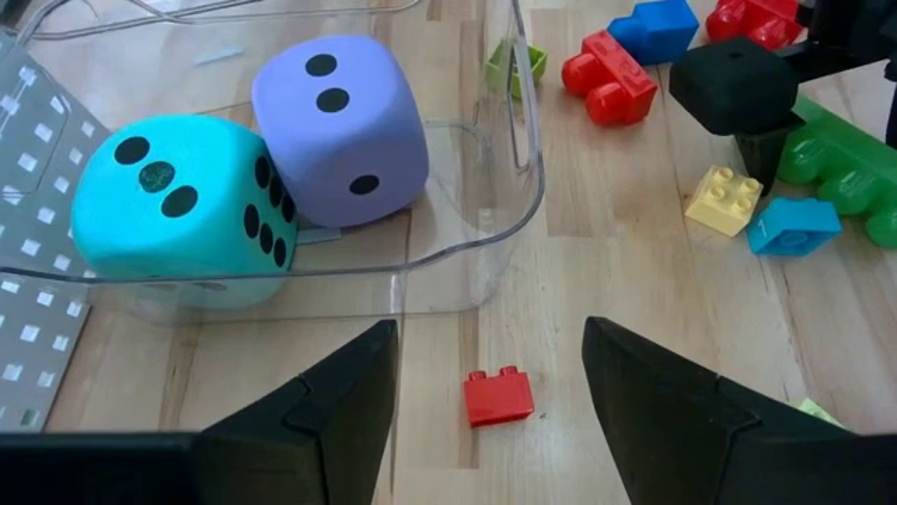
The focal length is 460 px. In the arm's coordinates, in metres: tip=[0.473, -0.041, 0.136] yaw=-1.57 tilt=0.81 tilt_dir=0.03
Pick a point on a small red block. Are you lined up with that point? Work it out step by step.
Small red block: at (498, 397)
Spot straight below the gripper: (481, 408)
Offset right in the picture ≈ 0.008 m
Offset up in the picture ≈ 0.005 m
Picture right, in the arm's axes = (cos(yaw), sin(yaw)) = (cos(-1.57), sin(-1.57)) = (0.001, -1.000)
Picture up, in the arm's axes = (-sin(yaw), cos(yaw)) = (1.000, 0.001)
Move = offset right × picture right + offset up × picture up = 0.008 × (0.001, -1.000) + 0.005 × (1.000, 0.001) = (0.005, -0.008) m
Goal = tip + move = (0.473, -0.041) + (0.005, -0.008) = (0.478, -0.049) m
Distance to move = √(0.005² + (-0.008)²) = 0.009 m
Lined up (within 0.02 m)? 0.009 < 0.02, so yes
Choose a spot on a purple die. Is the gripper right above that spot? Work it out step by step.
Purple die: at (339, 129)
Spot straight below the gripper: (481, 408)
Offset right in the picture ≈ -0.068 m
Offset up in the picture ≈ 0.124 m
Picture right, in the arm's axes = (cos(yaw), sin(yaw)) = (cos(-1.57), sin(-1.57)) = (0.001, -1.000)
Picture up, in the arm's axes = (-sin(yaw), cos(yaw)) = (1.000, 0.001)
Move = offset right × picture right + offset up × picture up = -0.068 × (0.001, -1.000) + 0.124 × (1.000, 0.001) = (0.124, 0.068) m
Goal = tip + move = (0.473, -0.041) + (0.124, 0.068) = (0.597, 0.027) m
Distance to move = √(0.124² + 0.068²) = 0.141 m
Lined up (within 0.02 m)? 0.141 ≥ 0.02, so no
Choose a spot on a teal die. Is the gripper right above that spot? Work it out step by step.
Teal die: at (175, 211)
Spot straight below the gripper: (481, 408)
Offset right in the picture ≈ -0.139 m
Offset up in the picture ≈ 0.078 m
Picture right, in the arm's axes = (cos(yaw), sin(yaw)) = (cos(-1.57), sin(-1.57)) = (0.001, -1.000)
Picture up, in the arm's axes = (-sin(yaw), cos(yaw)) = (1.000, 0.001)
Move = offset right × picture right + offset up × picture up = -0.139 × (0.001, -1.000) + 0.078 × (1.000, 0.001) = (0.078, 0.139) m
Goal = tip + move = (0.473, -0.041) + (0.078, 0.139) = (0.551, 0.098) m
Distance to move = √(0.078² + 0.139²) = 0.159 m
Lined up (within 0.02 m)? 0.159 ≥ 0.02, so no
